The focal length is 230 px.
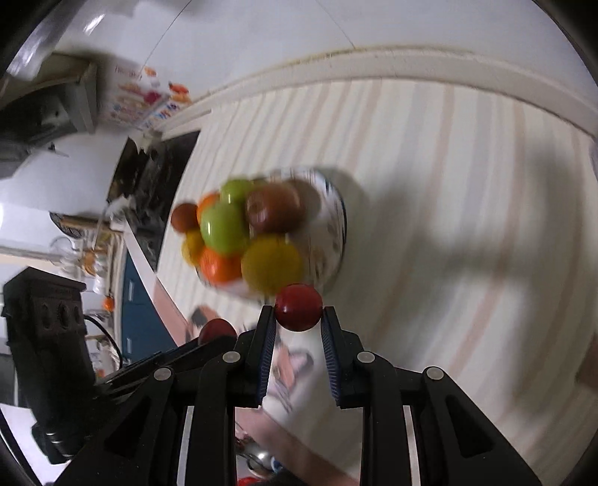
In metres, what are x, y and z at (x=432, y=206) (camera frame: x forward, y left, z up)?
(0.182, -0.123, 0.044)

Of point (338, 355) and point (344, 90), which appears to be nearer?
point (338, 355)

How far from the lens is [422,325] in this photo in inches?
6.91

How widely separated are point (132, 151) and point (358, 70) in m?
0.906

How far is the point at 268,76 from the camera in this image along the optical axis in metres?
0.296

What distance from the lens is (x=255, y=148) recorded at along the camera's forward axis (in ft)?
1.117

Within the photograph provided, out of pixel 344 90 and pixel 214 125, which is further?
pixel 214 125

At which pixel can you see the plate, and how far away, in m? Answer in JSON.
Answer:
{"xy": [338, 224], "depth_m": 0.212}

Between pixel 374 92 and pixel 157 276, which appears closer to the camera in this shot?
pixel 374 92

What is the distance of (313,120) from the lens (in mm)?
277

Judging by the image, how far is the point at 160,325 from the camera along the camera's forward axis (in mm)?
1270

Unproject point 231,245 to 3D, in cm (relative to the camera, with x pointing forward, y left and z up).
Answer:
(24.0, 7.1, 0.9)

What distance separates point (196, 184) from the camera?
45.0 centimetres

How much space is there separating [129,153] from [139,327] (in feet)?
3.389

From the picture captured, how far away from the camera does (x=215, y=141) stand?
0.430 meters

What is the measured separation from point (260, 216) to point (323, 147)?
0.123 meters

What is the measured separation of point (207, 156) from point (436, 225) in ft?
1.477

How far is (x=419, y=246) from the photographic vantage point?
186 mm
